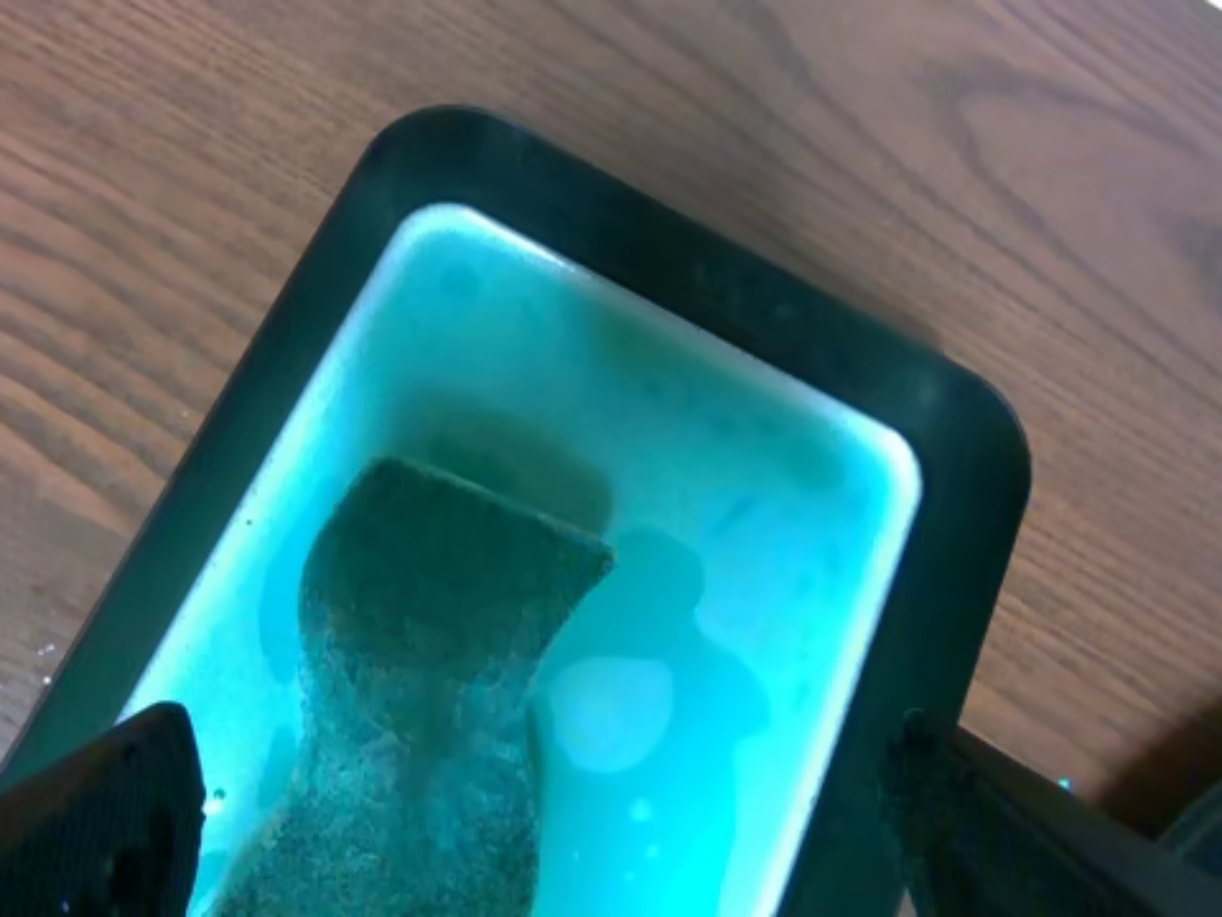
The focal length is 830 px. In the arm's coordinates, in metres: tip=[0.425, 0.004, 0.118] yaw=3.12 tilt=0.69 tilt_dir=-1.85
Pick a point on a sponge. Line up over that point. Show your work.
Sponge: pixel (449, 689)
Spot straight below the gripper: (453, 693)
Error right in the image ≈ -0.001 m
Error up in the image ≈ 0.001 m
Image right, in the arm's axes = (cos(yaw), sin(yaw)) = (cos(3.12), sin(3.12)) = (-1.000, 0.022)
Image up, in the arm's axes = (-sin(yaw), cos(yaw)) = (-0.022, -1.000)
Move = error right × image right + error up × image up = -0.001 × (-1.000, 0.022) + 0.001 × (-0.022, -1.000) = (0.001, -0.001) m
Goal = tip + move = (0.425, 0.004) + (0.001, -0.001) = (0.426, 0.003) m
Distance to move = √(0.001² + (-0.001)²) = 0.001 m
Lined up already (within 0.02 m)? 0.001 < 0.02, so yes
